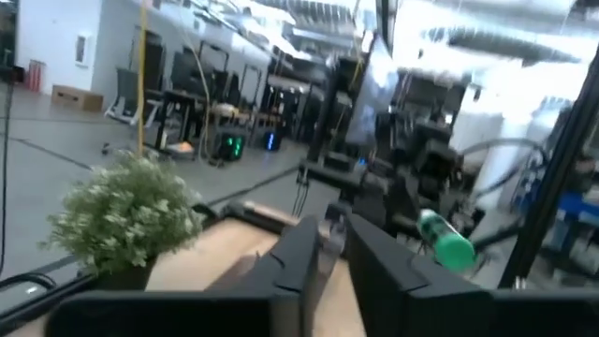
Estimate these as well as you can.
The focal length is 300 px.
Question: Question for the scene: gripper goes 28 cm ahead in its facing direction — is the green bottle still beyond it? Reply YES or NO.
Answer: NO

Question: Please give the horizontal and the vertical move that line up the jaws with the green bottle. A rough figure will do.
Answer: Right by 13 cm and down by 11 cm

